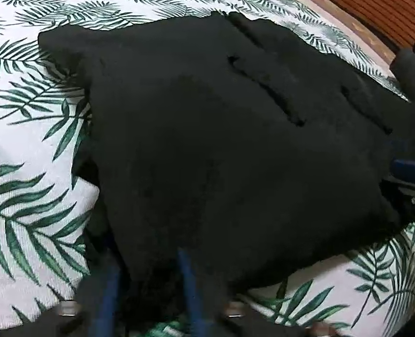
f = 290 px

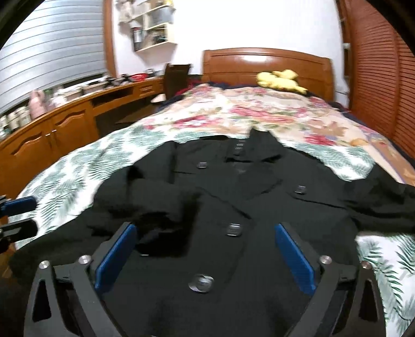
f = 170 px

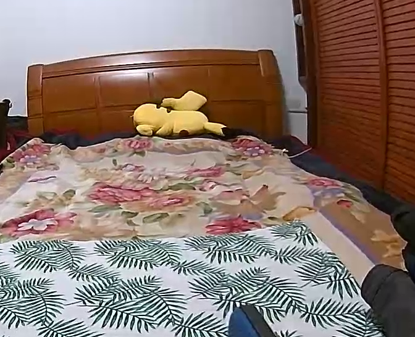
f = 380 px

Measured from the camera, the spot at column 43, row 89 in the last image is 192 centimeters away.
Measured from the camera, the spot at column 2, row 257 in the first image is 11 centimeters away.
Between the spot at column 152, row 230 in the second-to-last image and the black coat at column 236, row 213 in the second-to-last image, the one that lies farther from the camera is the black coat at column 236, row 213 in the second-to-last image.
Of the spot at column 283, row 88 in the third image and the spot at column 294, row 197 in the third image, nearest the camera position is the spot at column 294, row 197 in the third image.
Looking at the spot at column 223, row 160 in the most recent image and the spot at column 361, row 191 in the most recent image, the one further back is the spot at column 223, row 160 in the most recent image.
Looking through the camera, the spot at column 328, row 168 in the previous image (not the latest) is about 31 centimeters away.
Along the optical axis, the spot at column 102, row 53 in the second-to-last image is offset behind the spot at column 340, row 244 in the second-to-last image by 103 centimeters.
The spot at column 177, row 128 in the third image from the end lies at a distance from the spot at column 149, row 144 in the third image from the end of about 2 centimeters.
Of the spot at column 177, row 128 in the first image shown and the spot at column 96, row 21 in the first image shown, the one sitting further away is the spot at column 96, row 21 in the first image shown.
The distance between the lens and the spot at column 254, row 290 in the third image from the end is 15 centimeters.
